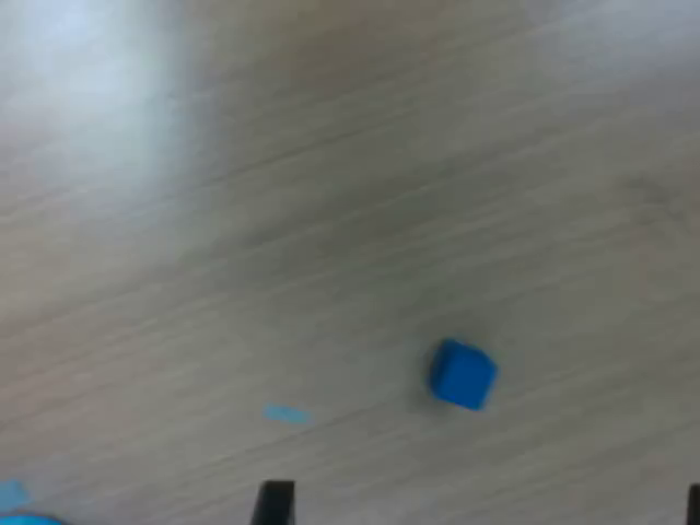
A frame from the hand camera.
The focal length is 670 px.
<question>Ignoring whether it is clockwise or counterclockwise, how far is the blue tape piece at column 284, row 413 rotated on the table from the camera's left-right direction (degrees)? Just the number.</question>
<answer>15</answer>
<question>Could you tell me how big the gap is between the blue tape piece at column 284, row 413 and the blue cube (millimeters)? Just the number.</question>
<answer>68</answer>
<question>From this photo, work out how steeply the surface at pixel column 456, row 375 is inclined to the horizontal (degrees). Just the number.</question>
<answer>0</answer>
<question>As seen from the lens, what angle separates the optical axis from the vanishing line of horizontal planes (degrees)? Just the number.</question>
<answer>78</answer>
